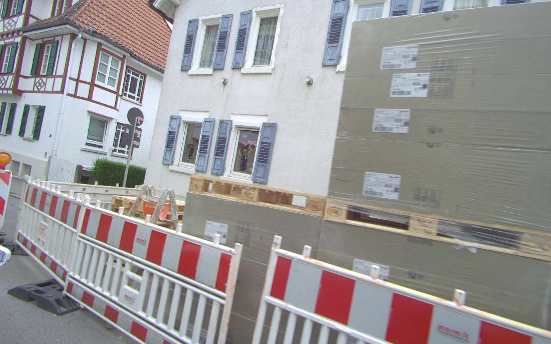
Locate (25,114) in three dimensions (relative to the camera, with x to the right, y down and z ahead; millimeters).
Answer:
(-12438, -3098, 14036)

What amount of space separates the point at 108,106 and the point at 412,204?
15.9 m

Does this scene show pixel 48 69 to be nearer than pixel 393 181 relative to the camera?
No

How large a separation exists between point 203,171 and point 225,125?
143 cm

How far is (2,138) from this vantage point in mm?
15264

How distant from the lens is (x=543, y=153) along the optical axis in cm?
150

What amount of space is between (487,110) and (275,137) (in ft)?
19.0

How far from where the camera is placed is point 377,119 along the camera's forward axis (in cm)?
186

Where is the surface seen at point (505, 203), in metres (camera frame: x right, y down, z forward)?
(1.24, 0.12, 1.54)

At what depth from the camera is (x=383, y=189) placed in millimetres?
1732

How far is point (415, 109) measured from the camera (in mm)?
1746

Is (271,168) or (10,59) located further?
(10,59)

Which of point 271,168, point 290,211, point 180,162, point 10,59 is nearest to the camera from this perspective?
point 290,211

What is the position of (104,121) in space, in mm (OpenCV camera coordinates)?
(-8780, -2823, 14390)

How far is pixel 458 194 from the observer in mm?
1622

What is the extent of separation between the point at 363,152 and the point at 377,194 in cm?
28

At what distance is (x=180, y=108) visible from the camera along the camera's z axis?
895cm

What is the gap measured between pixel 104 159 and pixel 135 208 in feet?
39.0

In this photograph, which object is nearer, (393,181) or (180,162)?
(393,181)

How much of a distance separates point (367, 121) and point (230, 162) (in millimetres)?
6344

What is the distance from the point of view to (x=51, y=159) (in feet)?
41.0

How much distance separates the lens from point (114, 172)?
12537 millimetres

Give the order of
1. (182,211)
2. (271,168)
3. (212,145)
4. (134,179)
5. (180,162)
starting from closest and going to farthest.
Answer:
(182,211)
(271,168)
(212,145)
(180,162)
(134,179)
